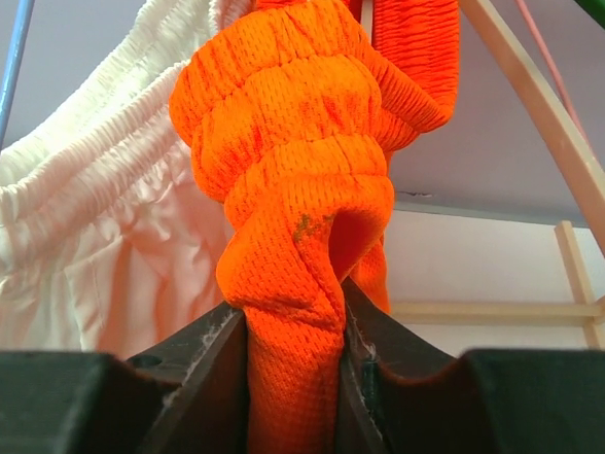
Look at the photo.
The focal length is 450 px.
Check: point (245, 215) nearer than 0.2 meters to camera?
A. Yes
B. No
A
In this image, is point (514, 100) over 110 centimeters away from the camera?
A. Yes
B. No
B
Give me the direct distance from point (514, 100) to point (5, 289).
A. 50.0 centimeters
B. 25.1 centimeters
A
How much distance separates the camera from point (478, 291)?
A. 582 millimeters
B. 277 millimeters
A
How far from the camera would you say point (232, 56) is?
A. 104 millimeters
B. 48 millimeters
A
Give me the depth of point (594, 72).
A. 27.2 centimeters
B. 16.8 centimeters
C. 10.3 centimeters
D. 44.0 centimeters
D
